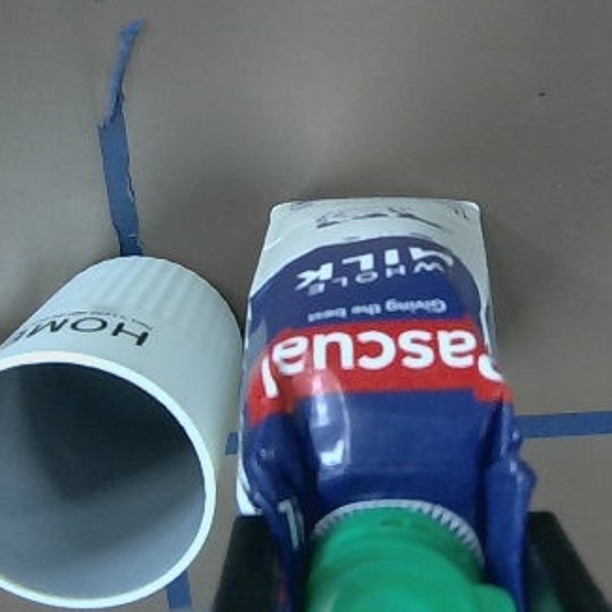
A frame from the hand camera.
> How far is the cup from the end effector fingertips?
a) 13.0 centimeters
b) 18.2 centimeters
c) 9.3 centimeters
b
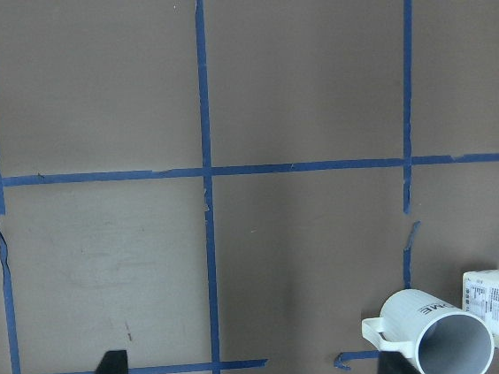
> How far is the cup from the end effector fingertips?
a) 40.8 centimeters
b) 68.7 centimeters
a
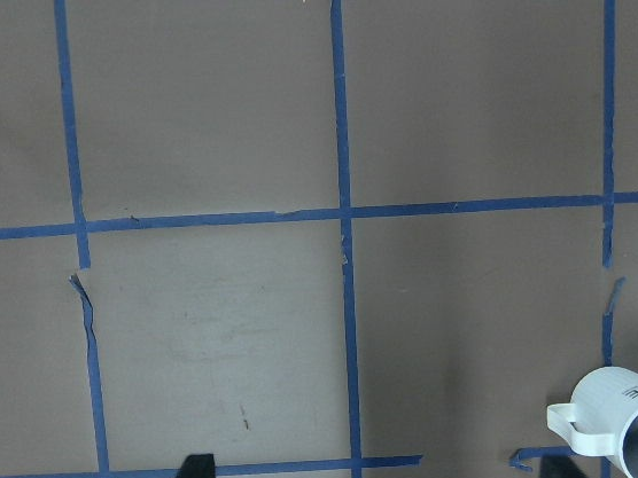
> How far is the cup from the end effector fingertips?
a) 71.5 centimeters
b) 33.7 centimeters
b
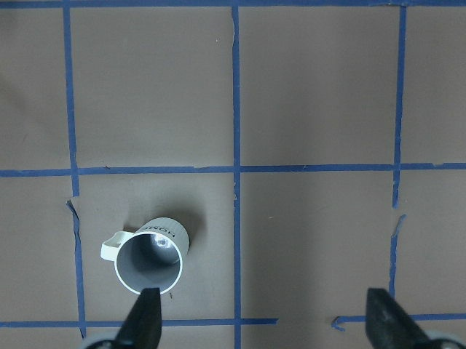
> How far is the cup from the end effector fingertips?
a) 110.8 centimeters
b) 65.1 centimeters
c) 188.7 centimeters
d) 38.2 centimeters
d
